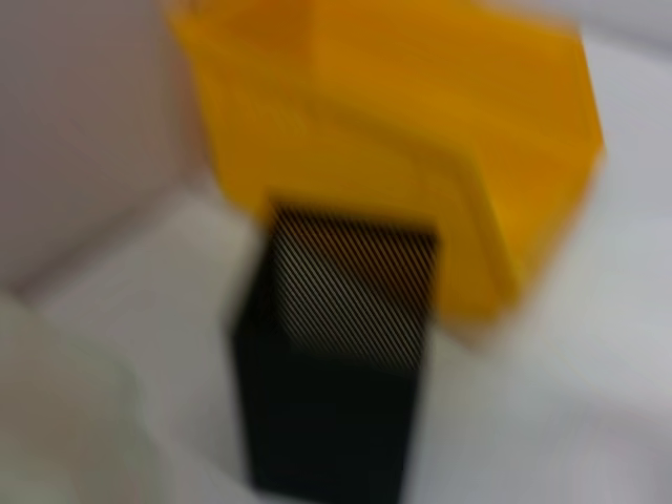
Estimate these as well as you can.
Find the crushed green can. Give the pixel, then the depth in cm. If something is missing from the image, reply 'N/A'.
N/A
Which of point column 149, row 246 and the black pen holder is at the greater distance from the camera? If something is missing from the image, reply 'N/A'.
point column 149, row 246
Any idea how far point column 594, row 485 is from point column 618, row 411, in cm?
4.8 cm
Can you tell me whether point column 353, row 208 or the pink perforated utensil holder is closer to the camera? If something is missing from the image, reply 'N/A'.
N/A
